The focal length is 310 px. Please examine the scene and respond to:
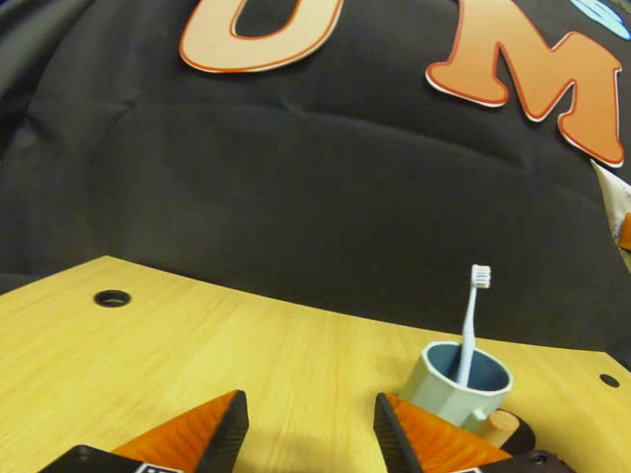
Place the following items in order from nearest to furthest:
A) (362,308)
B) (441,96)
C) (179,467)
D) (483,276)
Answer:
1. (179,467)
2. (483,276)
3. (441,96)
4. (362,308)

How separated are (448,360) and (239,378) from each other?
0.199m

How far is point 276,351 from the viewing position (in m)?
0.329

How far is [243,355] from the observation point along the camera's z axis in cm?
30.9

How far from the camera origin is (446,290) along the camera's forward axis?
0.431m

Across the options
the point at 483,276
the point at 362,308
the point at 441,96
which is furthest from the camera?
the point at 362,308

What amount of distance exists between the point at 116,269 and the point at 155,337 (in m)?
0.244

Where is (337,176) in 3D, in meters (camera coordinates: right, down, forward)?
(0.030, -0.095, 0.419)

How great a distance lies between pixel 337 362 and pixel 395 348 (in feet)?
0.330

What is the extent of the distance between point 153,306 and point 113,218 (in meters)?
0.240

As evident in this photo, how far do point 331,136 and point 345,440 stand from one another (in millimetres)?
405

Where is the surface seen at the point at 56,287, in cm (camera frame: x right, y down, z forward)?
(-40.1, 7.4, 34.5)

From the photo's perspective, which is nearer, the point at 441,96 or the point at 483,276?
the point at 483,276

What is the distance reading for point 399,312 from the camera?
451 mm

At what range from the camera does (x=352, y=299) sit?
1.501 ft

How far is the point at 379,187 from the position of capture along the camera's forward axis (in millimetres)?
414

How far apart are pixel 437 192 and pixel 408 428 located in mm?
368

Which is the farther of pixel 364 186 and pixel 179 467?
pixel 364 186

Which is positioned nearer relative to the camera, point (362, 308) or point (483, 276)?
point (483, 276)

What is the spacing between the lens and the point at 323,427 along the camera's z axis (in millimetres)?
216

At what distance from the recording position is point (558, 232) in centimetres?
38.3

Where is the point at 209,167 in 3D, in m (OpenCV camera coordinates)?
(-0.161, -0.123, 0.443)

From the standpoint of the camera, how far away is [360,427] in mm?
222
